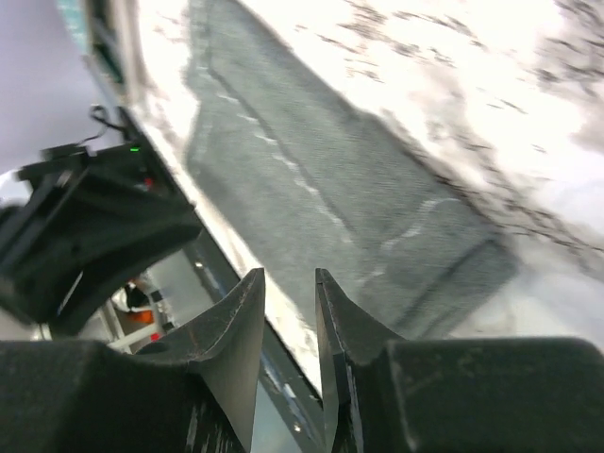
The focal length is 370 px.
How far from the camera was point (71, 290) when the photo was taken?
0.857ft

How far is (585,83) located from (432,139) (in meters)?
0.054

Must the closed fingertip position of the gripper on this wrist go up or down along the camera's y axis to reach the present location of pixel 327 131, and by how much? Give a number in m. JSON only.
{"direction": "up", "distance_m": 0.069}

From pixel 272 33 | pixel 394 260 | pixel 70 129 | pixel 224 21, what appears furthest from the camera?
pixel 70 129

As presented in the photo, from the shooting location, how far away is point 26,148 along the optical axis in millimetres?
729

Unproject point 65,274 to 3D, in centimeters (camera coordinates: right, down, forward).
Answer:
(-15.7, 3.0, 24.0)

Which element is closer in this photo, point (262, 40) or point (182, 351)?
point (182, 351)

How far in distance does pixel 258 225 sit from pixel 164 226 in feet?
0.229

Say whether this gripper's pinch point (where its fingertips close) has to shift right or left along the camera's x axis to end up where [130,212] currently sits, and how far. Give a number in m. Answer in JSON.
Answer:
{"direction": "left", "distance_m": 0.119}

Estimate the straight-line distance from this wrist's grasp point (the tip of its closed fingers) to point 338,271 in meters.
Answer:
0.081

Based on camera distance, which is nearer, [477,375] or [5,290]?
[477,375]

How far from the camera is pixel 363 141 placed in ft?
0.596

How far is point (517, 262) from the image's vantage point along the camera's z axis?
0.139 meters

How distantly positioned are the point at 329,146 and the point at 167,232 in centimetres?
16.0

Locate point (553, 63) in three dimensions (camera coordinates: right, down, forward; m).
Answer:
(0.073, -0.048, 0.108)

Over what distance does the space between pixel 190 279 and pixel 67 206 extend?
369mm

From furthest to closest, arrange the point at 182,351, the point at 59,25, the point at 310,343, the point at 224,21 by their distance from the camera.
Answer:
1. the point at 59,25
2. the point at 310,343
3. the point at 224,21
4. the point at 182,351

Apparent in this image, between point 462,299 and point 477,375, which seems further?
point 462,299

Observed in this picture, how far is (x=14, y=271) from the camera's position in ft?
0.713

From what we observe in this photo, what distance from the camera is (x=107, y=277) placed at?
271mm

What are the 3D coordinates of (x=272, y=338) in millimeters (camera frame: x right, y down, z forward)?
(-35, 117, 396)

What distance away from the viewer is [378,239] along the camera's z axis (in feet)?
0.621

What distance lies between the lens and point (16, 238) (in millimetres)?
231

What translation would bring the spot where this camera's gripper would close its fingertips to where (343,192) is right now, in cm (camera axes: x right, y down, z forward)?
(2.6, -3.9, 4.6)

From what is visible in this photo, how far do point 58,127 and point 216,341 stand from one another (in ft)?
2.761

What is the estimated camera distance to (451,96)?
0.137 metres

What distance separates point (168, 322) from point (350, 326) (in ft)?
3.332
